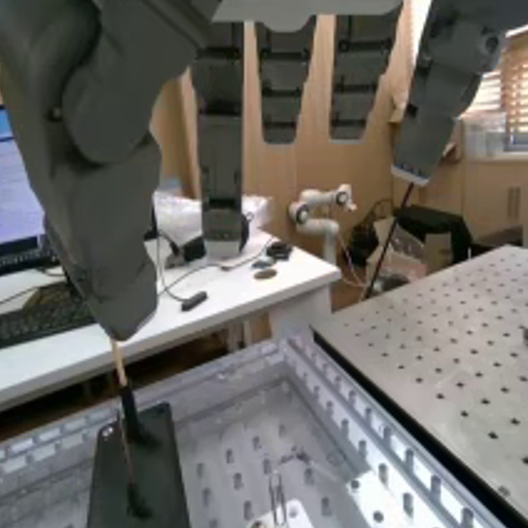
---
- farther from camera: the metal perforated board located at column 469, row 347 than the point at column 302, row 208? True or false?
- false
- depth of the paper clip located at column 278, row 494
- 25.1 cm
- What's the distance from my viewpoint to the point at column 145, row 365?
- 117.3 cm
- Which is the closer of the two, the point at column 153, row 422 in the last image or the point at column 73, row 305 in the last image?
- the point at column 153, row 422 in the last image
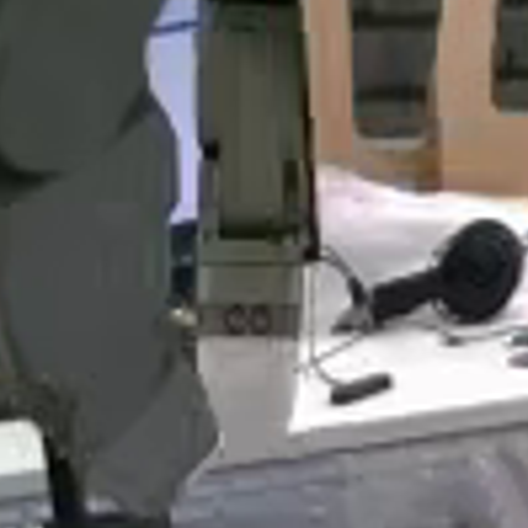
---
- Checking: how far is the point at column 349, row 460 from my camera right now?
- 36.2 cm
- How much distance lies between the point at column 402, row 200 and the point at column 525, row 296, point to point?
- 20.5 cm
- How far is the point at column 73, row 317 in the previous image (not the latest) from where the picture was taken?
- 76.9 cm
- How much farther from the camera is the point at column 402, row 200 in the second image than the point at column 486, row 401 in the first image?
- 75.4 cm
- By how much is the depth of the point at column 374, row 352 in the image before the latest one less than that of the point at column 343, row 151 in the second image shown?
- 236.9 cm
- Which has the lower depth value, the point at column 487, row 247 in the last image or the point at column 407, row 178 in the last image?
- the point at column 487, row 247 in the last image
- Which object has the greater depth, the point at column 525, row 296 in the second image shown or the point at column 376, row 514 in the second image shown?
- the point at column 525, row 296 in the second image shown
